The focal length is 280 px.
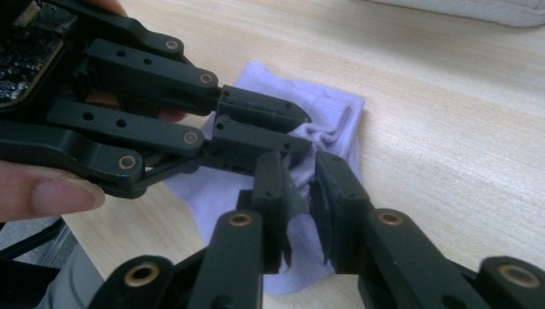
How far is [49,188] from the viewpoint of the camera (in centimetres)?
8.6

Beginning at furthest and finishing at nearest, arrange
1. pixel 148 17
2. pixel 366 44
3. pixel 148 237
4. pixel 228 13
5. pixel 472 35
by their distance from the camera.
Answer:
pixel 148 17, pixel 228 13, pixel 148 237, pixel 366 44, pixel 472 35

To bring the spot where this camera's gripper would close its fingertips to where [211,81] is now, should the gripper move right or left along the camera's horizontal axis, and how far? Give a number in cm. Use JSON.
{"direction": "left", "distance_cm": 3.4}

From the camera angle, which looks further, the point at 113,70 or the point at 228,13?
the point at 228,13

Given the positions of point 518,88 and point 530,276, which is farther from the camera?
point 518,88

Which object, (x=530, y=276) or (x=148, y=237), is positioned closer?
(x=530, y=276)

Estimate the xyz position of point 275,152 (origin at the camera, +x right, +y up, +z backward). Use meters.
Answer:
(0.001, 0.001, -0.106)

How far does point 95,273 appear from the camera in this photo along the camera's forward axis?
0.255 m

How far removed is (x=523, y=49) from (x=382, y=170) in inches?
3.09

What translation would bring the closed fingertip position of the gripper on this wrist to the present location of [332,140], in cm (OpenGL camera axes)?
(1.8, 1.2, -1.1)

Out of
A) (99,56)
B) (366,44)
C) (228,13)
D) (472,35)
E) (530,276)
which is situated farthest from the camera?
(228,13)

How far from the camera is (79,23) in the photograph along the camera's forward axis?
109mm

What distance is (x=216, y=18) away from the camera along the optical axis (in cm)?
20.8

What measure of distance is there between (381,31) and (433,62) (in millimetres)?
33

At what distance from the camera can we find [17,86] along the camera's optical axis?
0.088 m

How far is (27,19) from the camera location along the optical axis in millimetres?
99

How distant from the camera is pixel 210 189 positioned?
0.490 feet

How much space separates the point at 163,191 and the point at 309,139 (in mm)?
113

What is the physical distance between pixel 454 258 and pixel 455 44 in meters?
0.097

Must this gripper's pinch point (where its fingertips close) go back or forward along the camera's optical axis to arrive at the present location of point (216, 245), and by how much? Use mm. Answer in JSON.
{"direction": "back", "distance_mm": 59}

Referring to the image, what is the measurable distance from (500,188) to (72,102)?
16.2 centimetres

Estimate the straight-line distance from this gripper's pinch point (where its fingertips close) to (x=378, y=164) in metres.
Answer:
0.045

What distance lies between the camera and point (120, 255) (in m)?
0.181

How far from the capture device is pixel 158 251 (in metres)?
0.169

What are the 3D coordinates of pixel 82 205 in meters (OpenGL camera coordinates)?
(-0.064, -0.017, -0.094)

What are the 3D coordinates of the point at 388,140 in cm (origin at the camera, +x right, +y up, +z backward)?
(5.5, 0.6, -13.2)

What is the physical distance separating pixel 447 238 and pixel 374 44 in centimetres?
10.1
